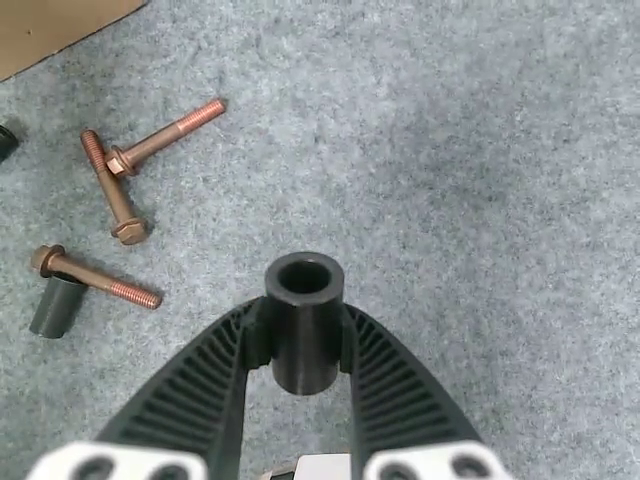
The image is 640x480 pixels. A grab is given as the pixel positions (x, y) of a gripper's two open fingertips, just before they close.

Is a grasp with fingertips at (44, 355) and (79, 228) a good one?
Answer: Yes

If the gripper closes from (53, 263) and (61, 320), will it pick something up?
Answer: No

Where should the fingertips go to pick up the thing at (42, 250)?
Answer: [[68, 362], [78, 222]]

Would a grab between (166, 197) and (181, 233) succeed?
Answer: No

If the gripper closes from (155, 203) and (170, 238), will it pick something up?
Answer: No

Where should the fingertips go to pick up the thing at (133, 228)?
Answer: [[120, 212], [150, 255]]

